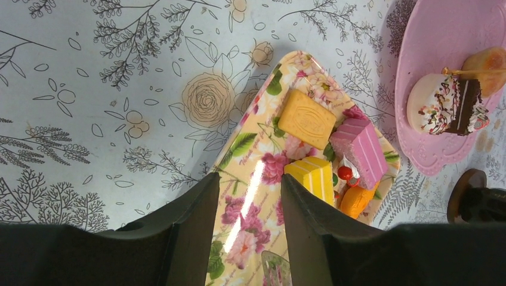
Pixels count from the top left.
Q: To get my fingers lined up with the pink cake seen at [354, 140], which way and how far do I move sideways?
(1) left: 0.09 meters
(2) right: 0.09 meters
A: 2
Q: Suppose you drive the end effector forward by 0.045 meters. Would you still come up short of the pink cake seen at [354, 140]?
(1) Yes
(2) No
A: 1
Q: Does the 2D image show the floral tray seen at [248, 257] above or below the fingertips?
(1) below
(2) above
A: 1
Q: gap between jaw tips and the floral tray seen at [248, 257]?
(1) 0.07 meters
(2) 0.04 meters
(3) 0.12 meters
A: 3
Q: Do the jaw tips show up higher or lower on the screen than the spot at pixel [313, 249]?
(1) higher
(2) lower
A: 1
